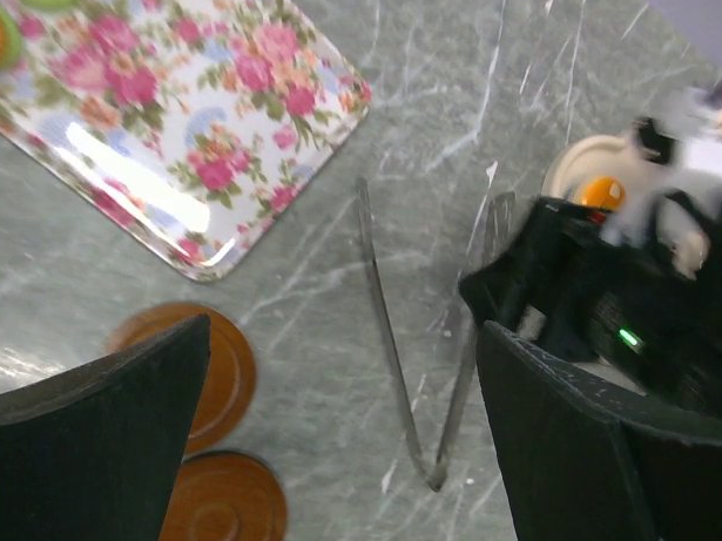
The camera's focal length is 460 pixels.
Could you figure out which of point <56, 461> and point <305, 86> is farther away? -> Point <305, 86>.
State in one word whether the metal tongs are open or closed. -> Open
depth from camera for point <546, 143> -> ~0.471m.
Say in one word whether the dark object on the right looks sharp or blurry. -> Blurry
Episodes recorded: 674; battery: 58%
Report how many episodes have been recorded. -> 674 episodes
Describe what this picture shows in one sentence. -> A grey marbled surface holds a floral tray, metal tongs, two round brown discs and a pale dish partly hidden by a dark object, with dark gripper fingers at the bottom.
Please identify which of the point at <599, 193> and point <129, 201> is nearest the camera. -> Point <129, 201>.
Depth to point <316, 403>, please. -> ~0.376m.
